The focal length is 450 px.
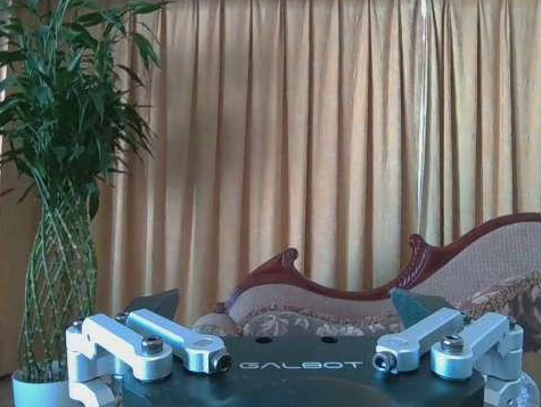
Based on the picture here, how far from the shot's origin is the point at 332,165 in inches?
100.74

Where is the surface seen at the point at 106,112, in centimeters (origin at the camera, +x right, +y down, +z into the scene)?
(-71.8, -39.9, 193.9)

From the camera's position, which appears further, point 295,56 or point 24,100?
point 295,56

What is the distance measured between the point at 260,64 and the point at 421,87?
0.937 metres

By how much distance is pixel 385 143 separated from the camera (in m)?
2.540

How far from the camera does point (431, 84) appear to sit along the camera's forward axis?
2533mm

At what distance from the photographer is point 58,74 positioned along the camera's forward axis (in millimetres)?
1864

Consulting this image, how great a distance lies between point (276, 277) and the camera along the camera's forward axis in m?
2.027

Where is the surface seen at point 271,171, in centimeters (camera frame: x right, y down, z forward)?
(0.6, -18.5, 259.8)

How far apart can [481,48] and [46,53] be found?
2.285m

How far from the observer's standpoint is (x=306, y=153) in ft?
8.473

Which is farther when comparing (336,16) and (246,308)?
(336,16)

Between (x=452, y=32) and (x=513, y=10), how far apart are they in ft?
1.202

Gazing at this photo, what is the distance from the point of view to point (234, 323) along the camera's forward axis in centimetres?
190.6

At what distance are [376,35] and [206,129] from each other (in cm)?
112.4

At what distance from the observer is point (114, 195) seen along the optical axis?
8.700ft

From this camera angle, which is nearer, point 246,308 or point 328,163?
point 246,308

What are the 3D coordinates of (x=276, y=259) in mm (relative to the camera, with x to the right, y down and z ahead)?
(25, 253, 2041)

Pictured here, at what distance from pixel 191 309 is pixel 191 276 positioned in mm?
193

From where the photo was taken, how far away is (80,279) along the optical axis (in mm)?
1962

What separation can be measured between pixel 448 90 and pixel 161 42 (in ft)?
5.575
